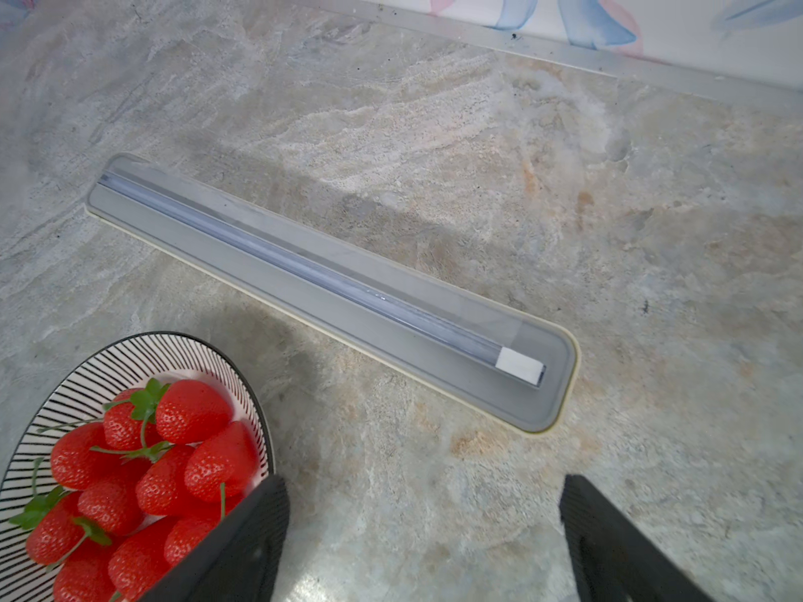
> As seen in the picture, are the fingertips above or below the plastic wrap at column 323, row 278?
below
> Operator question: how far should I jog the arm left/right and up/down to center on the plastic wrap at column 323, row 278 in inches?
left: 2.5, up: 0.4
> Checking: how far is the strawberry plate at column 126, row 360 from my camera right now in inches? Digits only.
9.7
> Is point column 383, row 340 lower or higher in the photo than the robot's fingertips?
higher
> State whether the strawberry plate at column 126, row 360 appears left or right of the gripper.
left
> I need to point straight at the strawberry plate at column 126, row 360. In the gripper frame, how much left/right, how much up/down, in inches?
left: 8.8, down: 2.3
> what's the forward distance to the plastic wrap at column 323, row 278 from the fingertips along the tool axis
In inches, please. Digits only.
4.7
